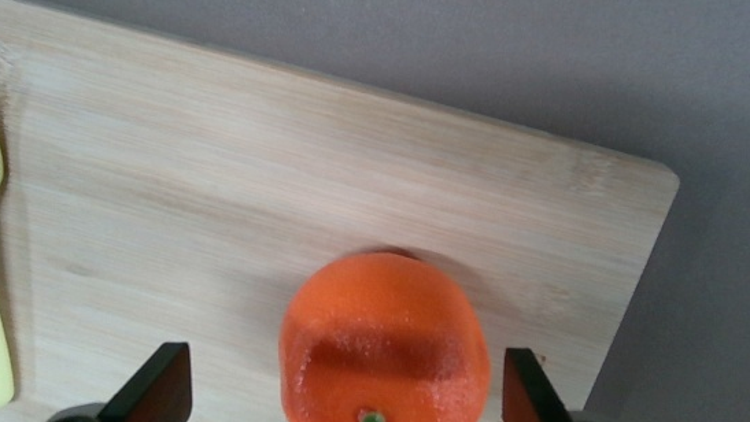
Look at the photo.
How distant is the cutting board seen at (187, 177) from the gripper fingertips? Answer in a sentence. I'd put it at 10.3 cm.
How distant is the orange from the gripper fingertips? Answer in a sentence. I'd put it at 1.2 cm.
